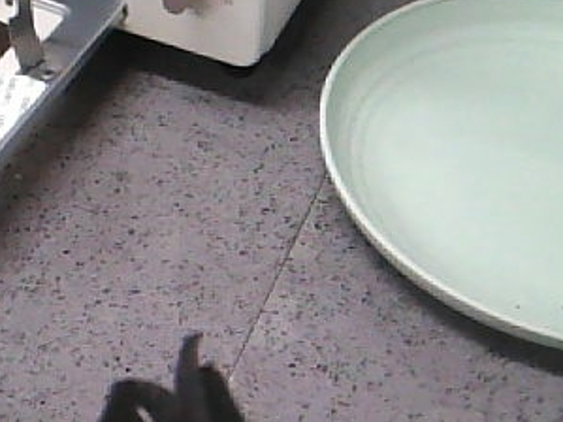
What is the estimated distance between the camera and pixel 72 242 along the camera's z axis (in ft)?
1.20

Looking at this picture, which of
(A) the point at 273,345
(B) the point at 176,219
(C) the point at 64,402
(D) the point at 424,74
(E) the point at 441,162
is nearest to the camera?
(C) the point at 64,402

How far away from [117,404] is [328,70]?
0.35m

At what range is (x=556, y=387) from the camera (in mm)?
345

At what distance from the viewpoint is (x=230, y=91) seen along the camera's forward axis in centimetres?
43.0

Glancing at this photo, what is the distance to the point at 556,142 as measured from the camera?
41.9 centimetres

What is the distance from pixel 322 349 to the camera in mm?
345

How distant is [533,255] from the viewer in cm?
37.8

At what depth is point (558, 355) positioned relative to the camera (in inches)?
13.94

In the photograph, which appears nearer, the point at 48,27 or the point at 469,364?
the point at 469,364

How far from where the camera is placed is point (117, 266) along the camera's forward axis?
359 mm

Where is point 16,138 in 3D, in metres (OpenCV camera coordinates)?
(-0.103, -0.028, 0.350)

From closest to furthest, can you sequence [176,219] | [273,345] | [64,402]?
[64,402] → [273,345] → [176,219]

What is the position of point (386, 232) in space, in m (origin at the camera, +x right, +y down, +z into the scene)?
(0.041, 0.008, 0.373)

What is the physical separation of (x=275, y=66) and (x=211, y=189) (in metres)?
0.08

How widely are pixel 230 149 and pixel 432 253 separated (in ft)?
0.32

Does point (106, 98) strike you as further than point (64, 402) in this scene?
Yes

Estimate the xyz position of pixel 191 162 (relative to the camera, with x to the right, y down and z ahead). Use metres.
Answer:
(-0.039, -0.021, 0.398)

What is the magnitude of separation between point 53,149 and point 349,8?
0.566 feet

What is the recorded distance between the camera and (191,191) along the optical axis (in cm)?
38.8

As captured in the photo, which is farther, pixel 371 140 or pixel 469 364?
pixel 371 140

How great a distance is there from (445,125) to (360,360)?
0.415ft

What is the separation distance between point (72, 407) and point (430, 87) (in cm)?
21.9
